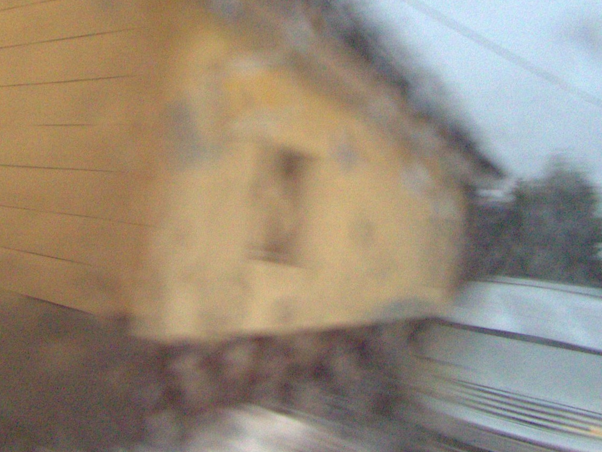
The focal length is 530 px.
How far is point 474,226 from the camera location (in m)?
10.5

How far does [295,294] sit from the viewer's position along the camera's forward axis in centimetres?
474

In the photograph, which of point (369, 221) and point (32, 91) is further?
point (369, 221)

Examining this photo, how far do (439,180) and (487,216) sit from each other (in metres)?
3.15

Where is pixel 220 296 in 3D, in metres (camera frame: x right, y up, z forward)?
(-0.57, -0.48, 3.69)

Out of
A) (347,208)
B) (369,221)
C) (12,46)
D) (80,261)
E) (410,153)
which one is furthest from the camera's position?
(410,153)

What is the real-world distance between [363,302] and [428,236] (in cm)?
228

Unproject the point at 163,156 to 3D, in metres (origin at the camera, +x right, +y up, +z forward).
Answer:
(-0.85, 0.42, 3.27)

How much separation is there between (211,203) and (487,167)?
6.53 meters

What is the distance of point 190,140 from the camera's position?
3524 mm

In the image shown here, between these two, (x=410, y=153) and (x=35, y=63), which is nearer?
(x=35, y=63)

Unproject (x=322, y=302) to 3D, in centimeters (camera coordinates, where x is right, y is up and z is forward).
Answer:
(21, -72, 512)

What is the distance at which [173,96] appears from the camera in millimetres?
3295

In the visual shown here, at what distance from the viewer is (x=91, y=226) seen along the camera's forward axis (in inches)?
118

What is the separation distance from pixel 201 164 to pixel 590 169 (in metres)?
10.2

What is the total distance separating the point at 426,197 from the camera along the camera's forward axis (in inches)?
301

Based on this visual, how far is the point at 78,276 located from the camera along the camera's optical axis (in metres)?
3.02

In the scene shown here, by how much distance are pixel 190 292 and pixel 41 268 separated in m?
0.94

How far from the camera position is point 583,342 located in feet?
13.0

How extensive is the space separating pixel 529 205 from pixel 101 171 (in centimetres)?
939

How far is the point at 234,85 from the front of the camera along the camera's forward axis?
2909 millimetres

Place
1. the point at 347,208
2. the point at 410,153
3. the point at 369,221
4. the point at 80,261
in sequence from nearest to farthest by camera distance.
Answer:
1. the point at 80,261
2. the point at 347,208
3. the point at 369,221
4. the point at 410,153

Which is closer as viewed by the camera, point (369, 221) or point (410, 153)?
point (369, 221)
